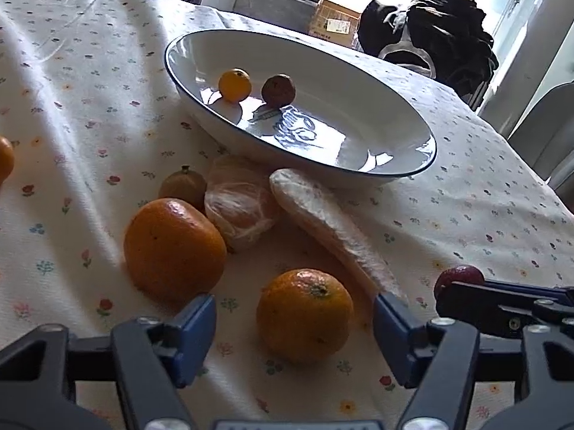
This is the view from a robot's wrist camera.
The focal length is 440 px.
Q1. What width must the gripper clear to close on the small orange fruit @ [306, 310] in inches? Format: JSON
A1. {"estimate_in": 1.5}

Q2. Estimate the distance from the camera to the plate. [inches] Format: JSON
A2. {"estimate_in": 14.1}

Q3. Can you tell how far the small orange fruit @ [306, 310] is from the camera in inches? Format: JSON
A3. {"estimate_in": 6.4}

